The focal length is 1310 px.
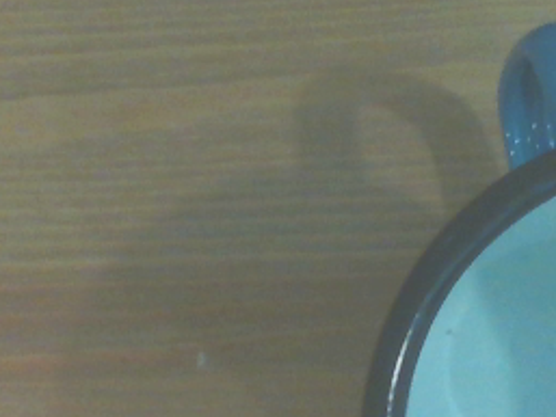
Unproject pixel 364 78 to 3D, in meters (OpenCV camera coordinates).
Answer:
(0.018, -0.027, 0.268)

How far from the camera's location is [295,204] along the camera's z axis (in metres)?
0.265

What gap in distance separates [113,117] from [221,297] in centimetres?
4.3

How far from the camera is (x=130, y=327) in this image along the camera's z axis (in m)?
0.262

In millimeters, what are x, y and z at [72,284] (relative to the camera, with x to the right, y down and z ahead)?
(-41, 15, 263)

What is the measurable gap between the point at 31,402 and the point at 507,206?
11.8 centimetres

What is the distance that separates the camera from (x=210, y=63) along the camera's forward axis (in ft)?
0.885

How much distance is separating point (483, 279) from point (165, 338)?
0.084 m

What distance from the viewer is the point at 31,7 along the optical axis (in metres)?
0.273

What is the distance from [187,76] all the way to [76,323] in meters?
0.055

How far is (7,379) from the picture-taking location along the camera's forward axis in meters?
0.261

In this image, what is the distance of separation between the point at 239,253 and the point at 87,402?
0.042m

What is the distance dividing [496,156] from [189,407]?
0.261 ft

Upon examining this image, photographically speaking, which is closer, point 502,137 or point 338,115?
point 502,137

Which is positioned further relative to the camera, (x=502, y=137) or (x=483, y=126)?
(x=483, y=126)

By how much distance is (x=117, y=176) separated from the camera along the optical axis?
26.7 centimetres

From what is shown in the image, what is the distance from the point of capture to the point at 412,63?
26.9 cm

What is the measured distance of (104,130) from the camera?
268 millimetres

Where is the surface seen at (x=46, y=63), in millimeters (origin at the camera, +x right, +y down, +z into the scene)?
(-48, -30, 271)

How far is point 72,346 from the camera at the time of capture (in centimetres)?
26.1
